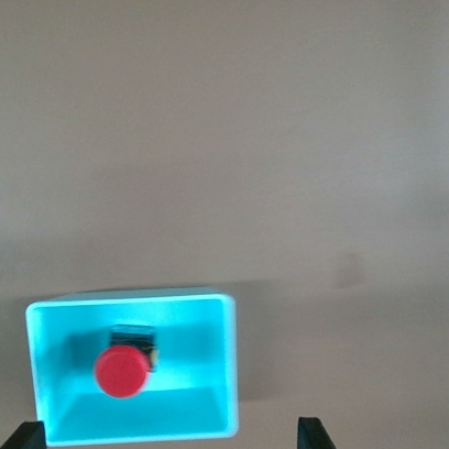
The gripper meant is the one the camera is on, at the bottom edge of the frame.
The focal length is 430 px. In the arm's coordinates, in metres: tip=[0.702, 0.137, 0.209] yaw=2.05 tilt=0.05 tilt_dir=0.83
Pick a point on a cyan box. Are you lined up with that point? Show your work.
Cyan box: at (187, 402)
Going straight down, the gripper lands at: (185, 304)
Gap right in the picture: about 0.000 m
Gap up in the picture: about -0.082 m
Picture right, in the arm's axes = (cos(yaw), sin(yaw)) = (cos(2.05), sin(2.05)) = (-0.461, 0.887)
Picture up, in the arm's axes = (-sin(yaw), cos(yaw)) = (-0.887, -0.461)
Move = gap right * picture right + gap up * picture up = 0.000 * (-0.461, 0.887) + (-0.082) * (-0.887, -0.461) = (0.073, 0.038) m
New position = tip + move = (0.702, 0.137) + (0.073, 0.038) = (0.775, 0.175) m
Distance to move = sqrt(0.073^2 + 0.038^2) = 0.082 m
Lined up (within 0.02 m)? 0.082 >= 0.02, so no
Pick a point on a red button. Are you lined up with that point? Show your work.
Red button: at (121, 369)
Going straight down, the gripper lands at: (185, 304)
Gap right in the picture: about -0.047 m
Gap up in the picture: about -0.031 m
Picture right, in the arm's axes = (cos(yaw), sin(yaw)) = (cos(2.05), sin(2.05)) = (-0.461, 0.887)
Picture up, in the arm's axes = (-sin(yaw), cos(yaw)) = (-0.887, -0.461)
Move = gap right * picture right + gap up * picture up = -0.047 * (-0.461, 0.887) + (-0.031) * (-0.887, -0.461) = (0.049, -0.027) m
New position = tip + move = (0.702, 0.137) + (0.049, -0.027) = (0.751, 0.110) m
Distance to move = sqrt(0.049^2 + (-0.027)^2) = 0.056 m
Lined up (within 0.02 m)? 0.056 >= 0.02, so no
